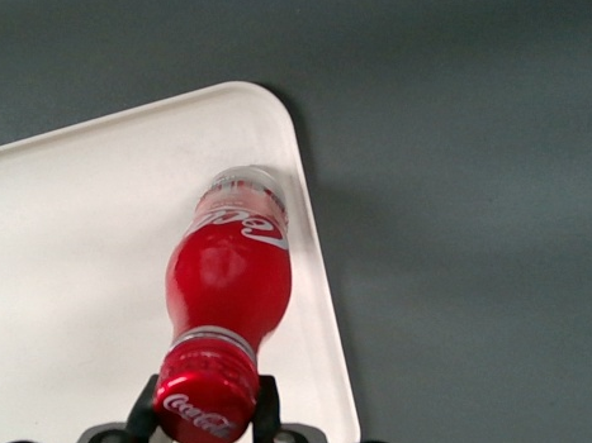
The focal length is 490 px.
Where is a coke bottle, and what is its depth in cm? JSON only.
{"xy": [230, 280], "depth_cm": 15.6}
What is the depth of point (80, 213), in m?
0.32
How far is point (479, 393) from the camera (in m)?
0.31
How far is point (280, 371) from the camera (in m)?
0.32
